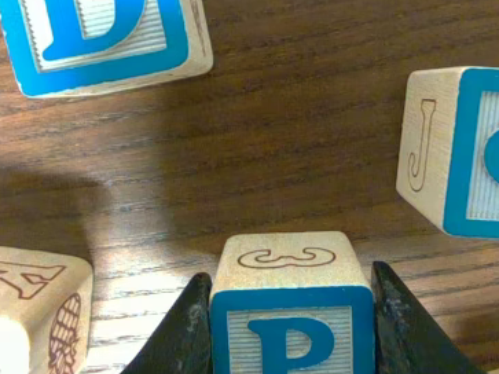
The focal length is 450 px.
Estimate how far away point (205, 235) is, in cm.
10.9
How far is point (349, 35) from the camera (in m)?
0.104
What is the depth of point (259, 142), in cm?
10.7
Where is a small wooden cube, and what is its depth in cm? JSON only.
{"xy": [292, 294], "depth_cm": 7.9}
